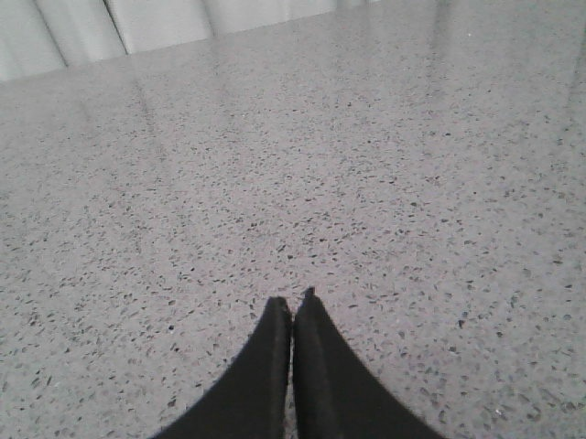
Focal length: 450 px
So how far away from us is the surface at (505, 145) in this picture? Roughly is fine.
0.25 m.
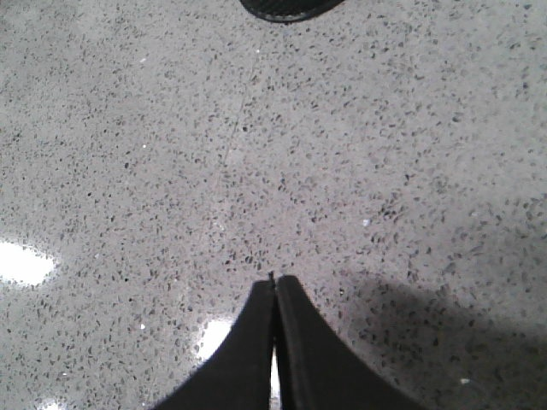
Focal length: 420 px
So how far away from us is the surface at (524, 80) in this picture? Roughly is fine.
0.16 m.
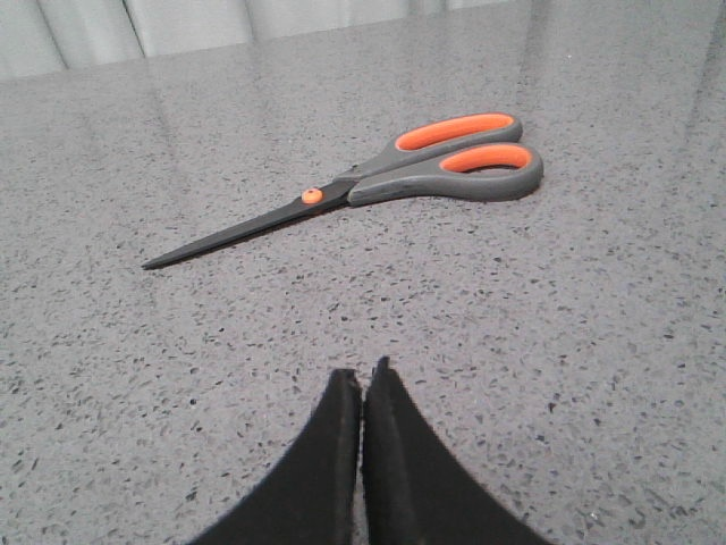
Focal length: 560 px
So how far away from us is the surface at (626, 192) in this picture? Roughly is fine.
0.26 m.
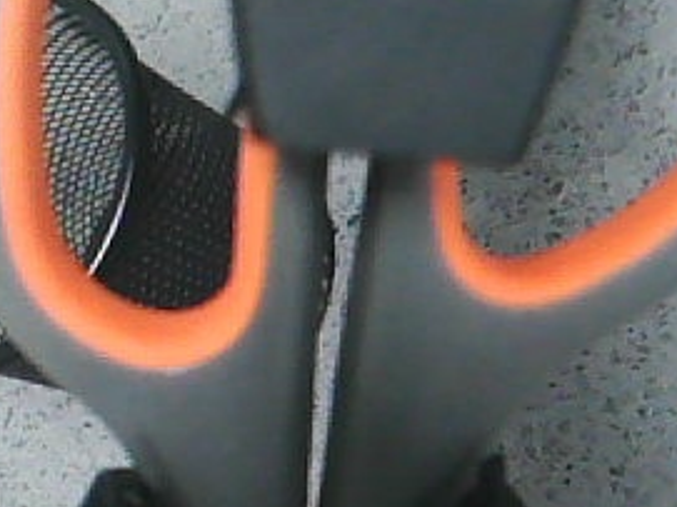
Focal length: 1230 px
So how far away from us is the surface at (28, 213) in this picture? Roughly is fine.
0.09 m.
